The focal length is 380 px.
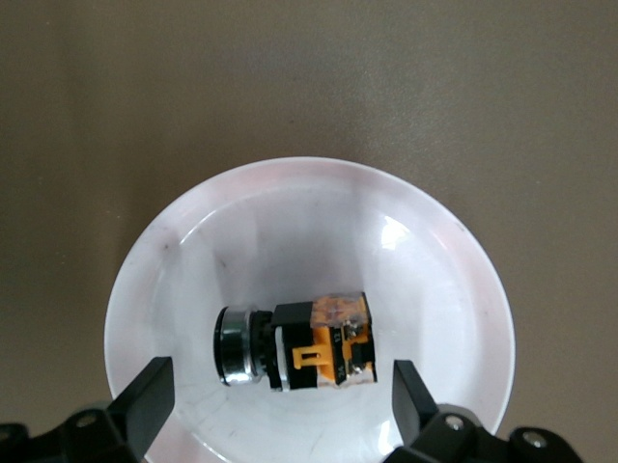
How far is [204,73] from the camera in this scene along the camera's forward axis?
168 mm

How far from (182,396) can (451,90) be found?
7.74 inches

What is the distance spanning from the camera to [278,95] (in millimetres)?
168

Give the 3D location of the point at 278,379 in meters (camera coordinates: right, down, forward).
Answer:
(-0.014, 0.061, 0.154)

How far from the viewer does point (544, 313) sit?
18.2 cm

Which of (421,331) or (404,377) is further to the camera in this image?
(421,331)

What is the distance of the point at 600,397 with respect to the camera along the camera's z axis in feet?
0.619

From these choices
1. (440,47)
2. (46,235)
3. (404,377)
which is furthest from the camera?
(46,235)

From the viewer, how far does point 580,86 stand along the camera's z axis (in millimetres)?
163

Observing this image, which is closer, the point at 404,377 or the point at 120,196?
the point at 404,377

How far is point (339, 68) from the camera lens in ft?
0.542

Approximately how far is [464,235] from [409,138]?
0.050 m

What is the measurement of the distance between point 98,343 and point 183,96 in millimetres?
134

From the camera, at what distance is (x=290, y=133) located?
17.1 centimetres

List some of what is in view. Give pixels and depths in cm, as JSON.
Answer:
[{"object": "orange switch", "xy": [301, 343], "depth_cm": 15.1}, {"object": "pale pink plate", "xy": [319, 222], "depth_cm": 17.1}]

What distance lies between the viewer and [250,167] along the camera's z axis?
15.8cm

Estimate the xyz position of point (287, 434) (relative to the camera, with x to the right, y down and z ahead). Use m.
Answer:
(-0.012, 0.104, 0.192)

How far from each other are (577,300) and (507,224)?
0.053 m
